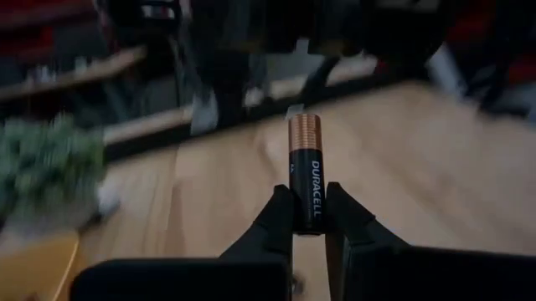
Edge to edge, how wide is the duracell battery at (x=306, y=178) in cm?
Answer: 1.2 centimetres
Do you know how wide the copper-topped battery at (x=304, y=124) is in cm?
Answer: 1.3 centimetres
